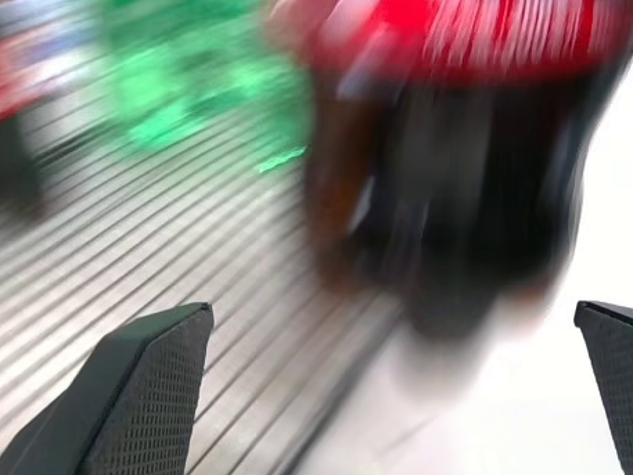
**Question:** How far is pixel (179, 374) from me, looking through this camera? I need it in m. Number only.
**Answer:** 0.087

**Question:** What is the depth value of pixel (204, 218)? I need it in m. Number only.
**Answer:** 0.322

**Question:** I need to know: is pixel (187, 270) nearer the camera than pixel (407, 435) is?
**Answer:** No

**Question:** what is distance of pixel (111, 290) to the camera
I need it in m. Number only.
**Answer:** 0.276

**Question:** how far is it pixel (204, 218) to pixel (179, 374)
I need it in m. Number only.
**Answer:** 0.241

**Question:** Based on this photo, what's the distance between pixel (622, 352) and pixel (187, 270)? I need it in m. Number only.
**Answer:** 0.232

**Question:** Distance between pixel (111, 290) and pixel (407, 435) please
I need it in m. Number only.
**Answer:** 0.162

